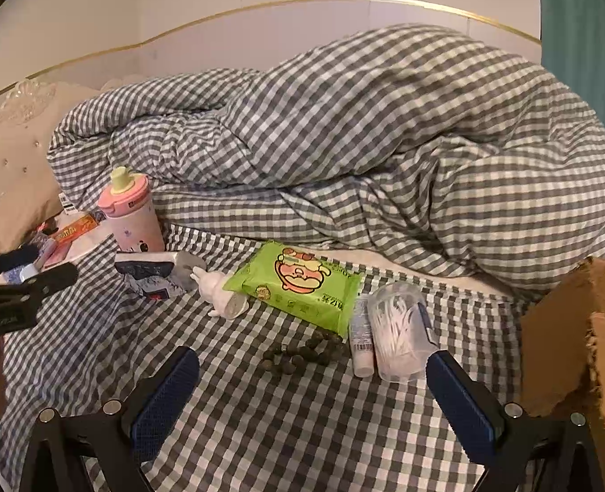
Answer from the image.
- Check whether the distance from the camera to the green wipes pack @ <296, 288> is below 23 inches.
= yes
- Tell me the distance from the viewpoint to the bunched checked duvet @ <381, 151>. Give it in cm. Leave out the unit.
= 30.9
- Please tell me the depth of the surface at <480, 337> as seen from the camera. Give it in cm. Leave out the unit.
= 26.0
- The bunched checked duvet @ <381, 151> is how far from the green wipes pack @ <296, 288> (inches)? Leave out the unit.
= 7.5
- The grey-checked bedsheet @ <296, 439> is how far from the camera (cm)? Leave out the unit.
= 19.3
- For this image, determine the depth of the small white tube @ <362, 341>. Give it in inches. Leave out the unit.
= 10.3
